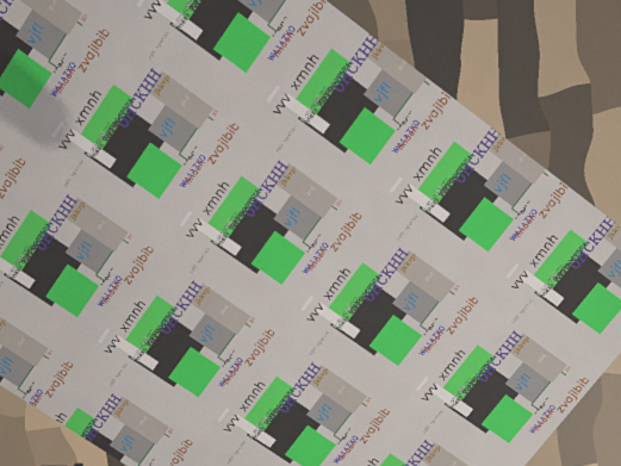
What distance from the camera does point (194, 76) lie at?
19.5cm

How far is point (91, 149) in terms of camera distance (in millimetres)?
198

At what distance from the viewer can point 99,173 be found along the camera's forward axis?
0.199m

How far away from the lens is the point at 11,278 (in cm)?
20.5

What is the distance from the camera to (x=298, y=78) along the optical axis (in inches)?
7.75

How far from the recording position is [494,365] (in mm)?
221

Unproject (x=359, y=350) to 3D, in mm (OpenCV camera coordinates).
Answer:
(21, 51, 217)

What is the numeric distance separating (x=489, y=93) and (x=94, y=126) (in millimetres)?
159

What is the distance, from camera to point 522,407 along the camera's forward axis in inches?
8.86

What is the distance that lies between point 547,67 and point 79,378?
0.234m

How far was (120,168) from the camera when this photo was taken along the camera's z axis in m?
0.200

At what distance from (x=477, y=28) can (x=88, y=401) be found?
0.224 meters

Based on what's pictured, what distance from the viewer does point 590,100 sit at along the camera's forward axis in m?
0.204

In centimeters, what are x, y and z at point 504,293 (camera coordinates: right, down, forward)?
(8.2, 2.6, 21.6)

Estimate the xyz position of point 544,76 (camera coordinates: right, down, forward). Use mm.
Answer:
(93, -63, 202)

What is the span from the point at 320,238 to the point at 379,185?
3.3 centimetres
